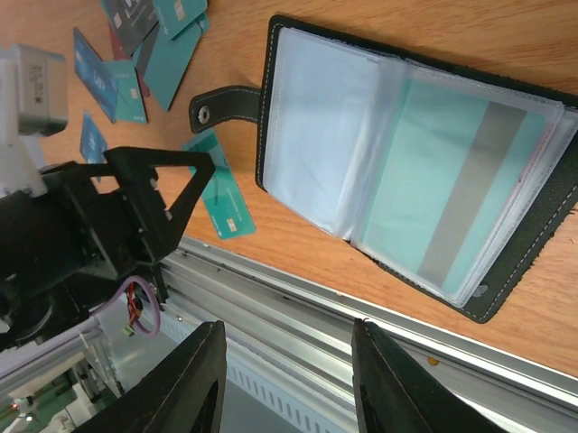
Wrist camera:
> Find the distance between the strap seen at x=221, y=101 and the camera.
The camera is 0.205 m from the strap seen at x=221, y=101.
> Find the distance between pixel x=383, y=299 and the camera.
The camera is 0.207 m from pixel x=383, y=299.
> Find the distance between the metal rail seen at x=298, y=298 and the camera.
The camera is 0.290 m from the metal rail seen at x=298, y=298.
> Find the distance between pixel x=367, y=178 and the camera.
The camera is 0.175 m from pixel x=367, y=178.
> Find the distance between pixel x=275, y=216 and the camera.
The camera is 0.245 m from pixel x=275, y=216.
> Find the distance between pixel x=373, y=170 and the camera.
The camera is 0.170 m from pixel x=373, y=170.
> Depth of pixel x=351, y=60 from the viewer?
Close to 0.154 m.
